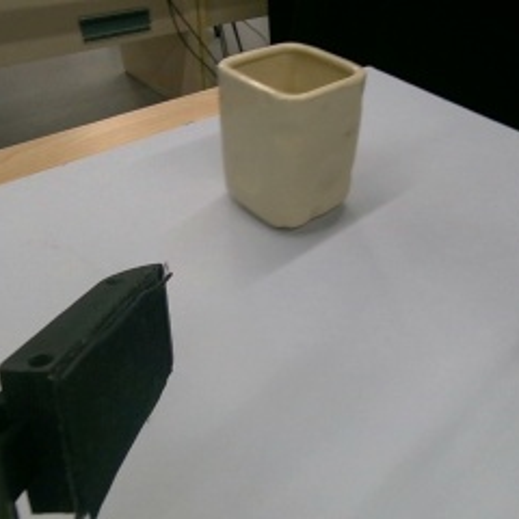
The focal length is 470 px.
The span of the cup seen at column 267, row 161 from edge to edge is 9.6 cm.
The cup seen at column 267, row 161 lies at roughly 31.3 cm from the camera.
